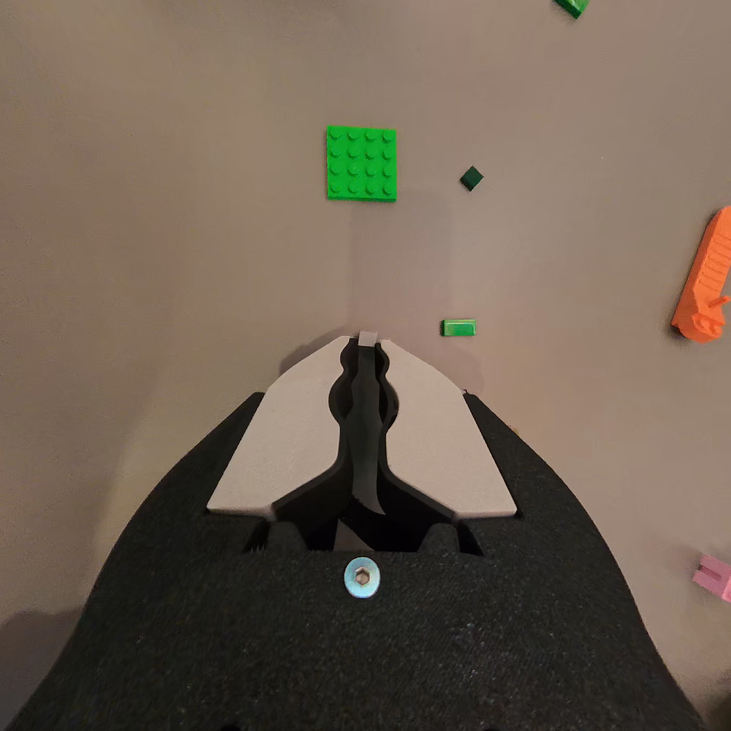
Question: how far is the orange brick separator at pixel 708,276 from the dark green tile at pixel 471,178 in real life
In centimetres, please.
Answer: The actual distance between the dark green tile at pixel 471,178 and the orange brick separator at pixel 708,276 is close to 13.3cm.

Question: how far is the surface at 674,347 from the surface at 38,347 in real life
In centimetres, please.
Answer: The actual distance between the surface at 38,347 and the surface at 674,347 is close to 30.6cm.

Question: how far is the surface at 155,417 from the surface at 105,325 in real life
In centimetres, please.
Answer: The actual distance between the surface at 105,325 and the surface at 155,417 is close to 4.6cm.

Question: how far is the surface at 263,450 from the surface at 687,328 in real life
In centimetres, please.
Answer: The actual distance between the surface at 687,328 and the surface at 263,450 is close to 20.6cm.

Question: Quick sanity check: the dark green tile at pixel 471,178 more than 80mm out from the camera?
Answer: yes

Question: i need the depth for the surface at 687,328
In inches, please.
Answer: The camera is separated from the surface at 687,328 by 6.0in.

